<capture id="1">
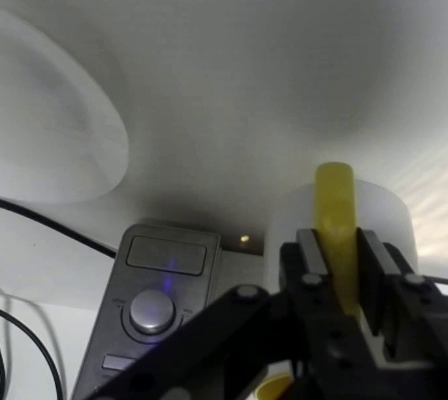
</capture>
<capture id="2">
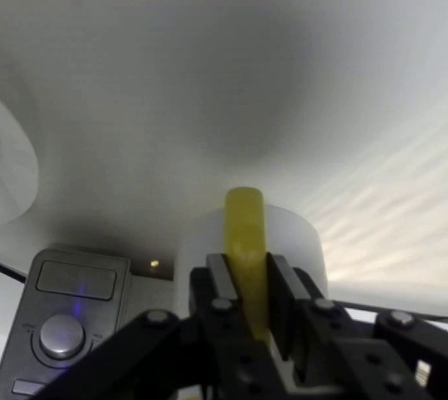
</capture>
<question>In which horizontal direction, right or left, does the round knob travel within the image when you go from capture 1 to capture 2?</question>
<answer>Left</answer>
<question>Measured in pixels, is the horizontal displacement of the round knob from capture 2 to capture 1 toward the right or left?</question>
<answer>Right</answer>
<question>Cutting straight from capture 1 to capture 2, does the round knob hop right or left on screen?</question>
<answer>Left</answer>
